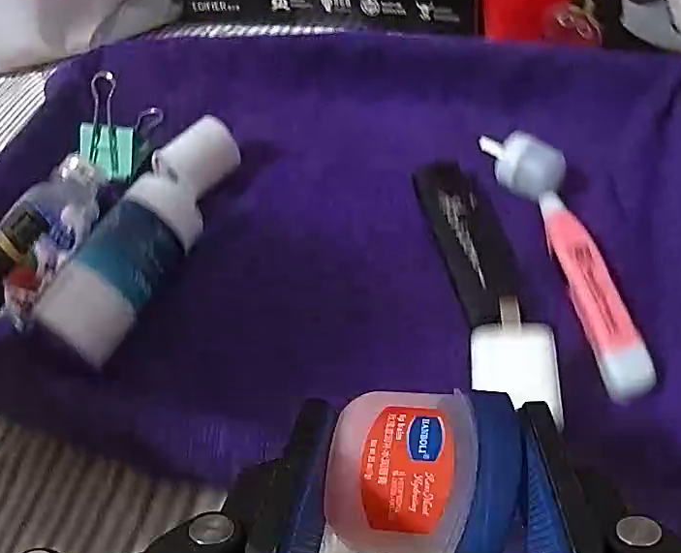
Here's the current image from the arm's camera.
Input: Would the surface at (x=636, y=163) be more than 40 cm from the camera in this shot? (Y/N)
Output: N
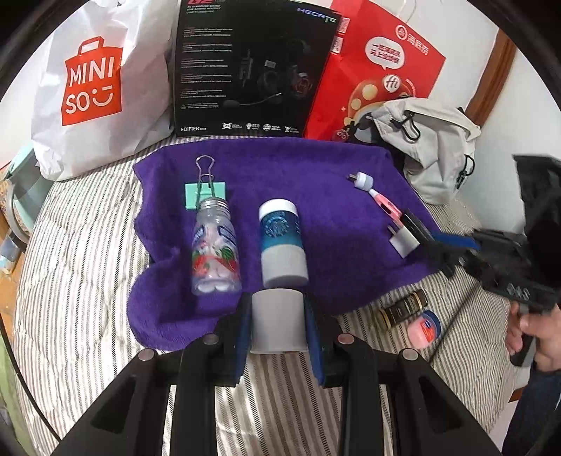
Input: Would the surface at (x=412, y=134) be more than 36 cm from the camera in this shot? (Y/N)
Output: N
